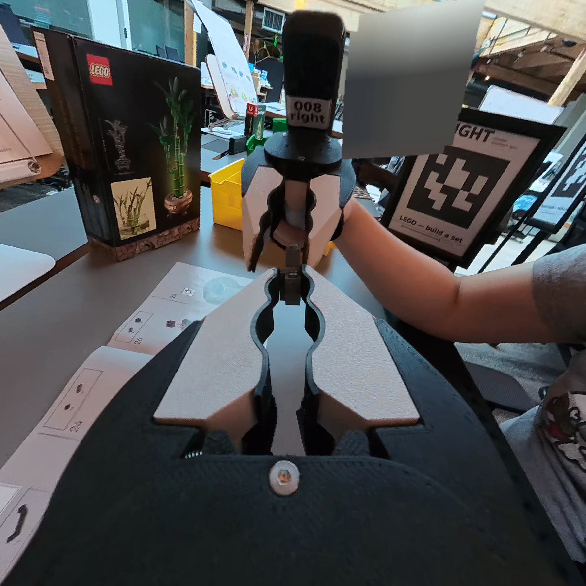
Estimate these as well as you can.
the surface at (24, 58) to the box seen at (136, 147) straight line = 2297 millimetres.
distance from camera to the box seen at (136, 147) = 363 millimetres.
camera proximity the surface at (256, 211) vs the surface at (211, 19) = The surface at (256, 211).
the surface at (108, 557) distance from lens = 41 millimetres.
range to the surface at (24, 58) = 1634 millimetres.
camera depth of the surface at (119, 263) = 413 millimetres.
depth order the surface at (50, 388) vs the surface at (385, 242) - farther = The surface at (385, 242).
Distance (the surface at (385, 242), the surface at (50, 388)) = 406 millimetres.
